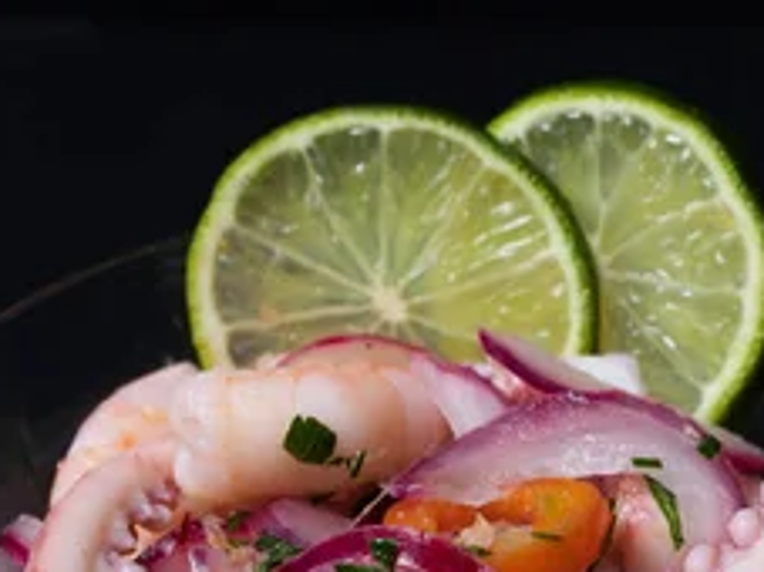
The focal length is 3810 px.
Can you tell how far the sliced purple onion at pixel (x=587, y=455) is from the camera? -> 0.434 meters.
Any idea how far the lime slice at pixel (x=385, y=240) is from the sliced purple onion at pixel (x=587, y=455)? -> 0.072 meters.
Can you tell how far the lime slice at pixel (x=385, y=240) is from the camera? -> 0.492 meters.
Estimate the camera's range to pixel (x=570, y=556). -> 0.420 meters.
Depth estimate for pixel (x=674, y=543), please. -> 0.429 meters.
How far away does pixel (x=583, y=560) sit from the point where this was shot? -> 0.423 meters.
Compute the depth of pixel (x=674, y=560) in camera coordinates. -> 0.429 meters.
